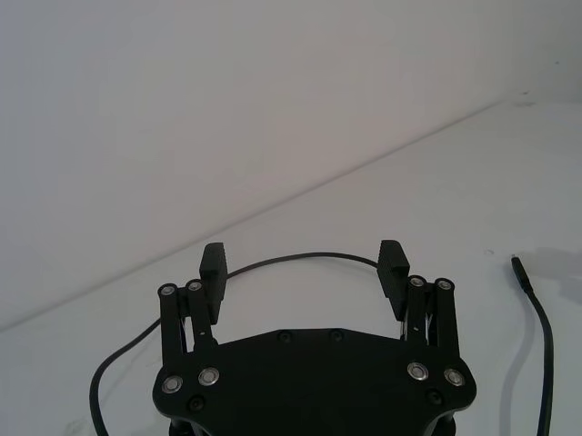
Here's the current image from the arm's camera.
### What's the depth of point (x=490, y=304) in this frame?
Around 292 mm

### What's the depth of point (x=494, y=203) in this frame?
Around 425 mm

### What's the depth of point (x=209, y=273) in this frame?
Around 155 mm

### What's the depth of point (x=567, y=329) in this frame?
Around 264 mm

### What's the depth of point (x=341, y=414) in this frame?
Around 90 mm

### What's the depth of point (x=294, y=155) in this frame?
Around 504 mm

